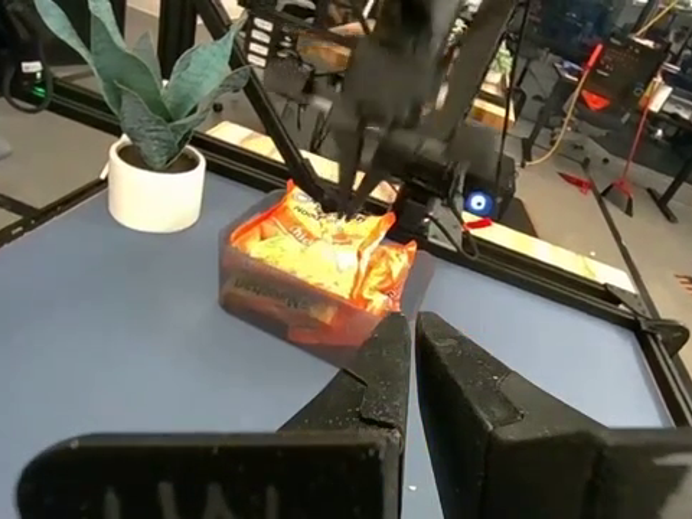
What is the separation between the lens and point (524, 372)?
1.662ft

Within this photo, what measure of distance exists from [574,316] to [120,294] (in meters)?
0.56

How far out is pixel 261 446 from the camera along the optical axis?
0.114 ft

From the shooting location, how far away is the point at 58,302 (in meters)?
0.42

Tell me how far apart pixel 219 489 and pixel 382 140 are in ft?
1.09

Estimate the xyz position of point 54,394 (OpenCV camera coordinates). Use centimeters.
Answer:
(-21.0, 9.7, 35.0)

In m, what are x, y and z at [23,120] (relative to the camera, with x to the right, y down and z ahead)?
(-1.562, -0.677, 2.374)

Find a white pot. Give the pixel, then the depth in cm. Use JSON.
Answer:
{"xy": [156, 185], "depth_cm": 50.4}

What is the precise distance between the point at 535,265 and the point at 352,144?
450mm

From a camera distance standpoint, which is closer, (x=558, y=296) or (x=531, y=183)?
(x=558, y=296)

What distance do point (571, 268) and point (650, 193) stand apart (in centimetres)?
454.0

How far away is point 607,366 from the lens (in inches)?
21.90

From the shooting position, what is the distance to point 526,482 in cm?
4.6

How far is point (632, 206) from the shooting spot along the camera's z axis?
389.1cm

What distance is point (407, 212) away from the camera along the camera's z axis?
638mm

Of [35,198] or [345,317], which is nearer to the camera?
[345,317]

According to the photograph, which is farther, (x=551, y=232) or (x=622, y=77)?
(x=622, y=77)

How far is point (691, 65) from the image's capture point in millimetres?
3955
